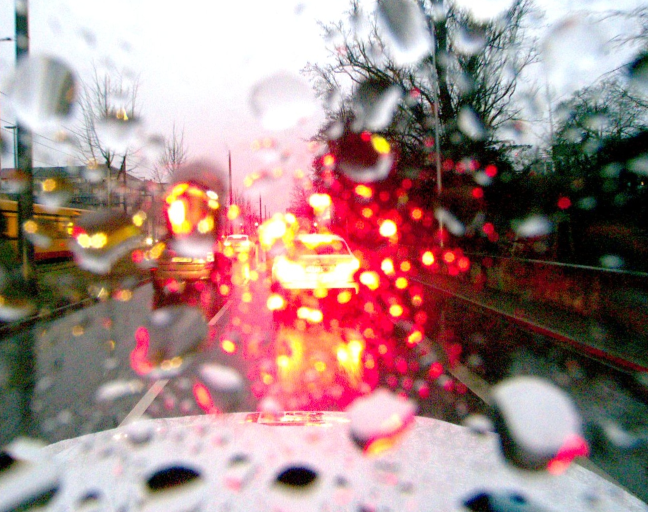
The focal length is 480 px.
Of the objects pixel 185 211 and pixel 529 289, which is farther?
pixel 185 211

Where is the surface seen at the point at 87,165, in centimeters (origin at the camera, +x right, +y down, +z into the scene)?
(-772, -290, 1491)

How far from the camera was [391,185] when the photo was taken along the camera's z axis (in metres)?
30.6

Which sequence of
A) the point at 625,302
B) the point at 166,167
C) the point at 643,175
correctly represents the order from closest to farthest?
the point at 625,302 → the point at 643,175 → the point at 166,167

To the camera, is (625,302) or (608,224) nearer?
(625,302)

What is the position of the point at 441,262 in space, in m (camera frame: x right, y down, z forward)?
(3.48, 0.15, 15.30)

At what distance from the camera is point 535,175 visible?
38.4ft

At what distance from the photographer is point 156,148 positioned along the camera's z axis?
24.4 meters

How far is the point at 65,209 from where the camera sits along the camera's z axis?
25386 mm

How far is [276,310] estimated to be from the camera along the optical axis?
30.3 feet

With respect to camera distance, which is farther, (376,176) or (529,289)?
(376,176)

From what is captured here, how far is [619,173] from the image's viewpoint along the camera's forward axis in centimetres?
1069

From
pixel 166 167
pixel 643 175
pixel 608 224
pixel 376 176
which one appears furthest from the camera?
pixel 376 176

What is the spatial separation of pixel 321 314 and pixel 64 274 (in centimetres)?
1233

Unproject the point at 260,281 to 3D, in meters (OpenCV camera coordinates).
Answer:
(-1.27, 0.47, 9.27)

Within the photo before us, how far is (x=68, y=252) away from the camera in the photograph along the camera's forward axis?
25665 millimetres

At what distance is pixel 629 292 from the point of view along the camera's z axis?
714 cm

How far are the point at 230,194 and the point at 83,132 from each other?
30.2 metres

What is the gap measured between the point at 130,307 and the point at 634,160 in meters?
11.3

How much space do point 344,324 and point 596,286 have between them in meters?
4.11

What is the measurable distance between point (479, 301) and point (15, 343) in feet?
26.9

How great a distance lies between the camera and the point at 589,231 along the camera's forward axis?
49.2ft

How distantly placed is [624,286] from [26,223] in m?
11.2
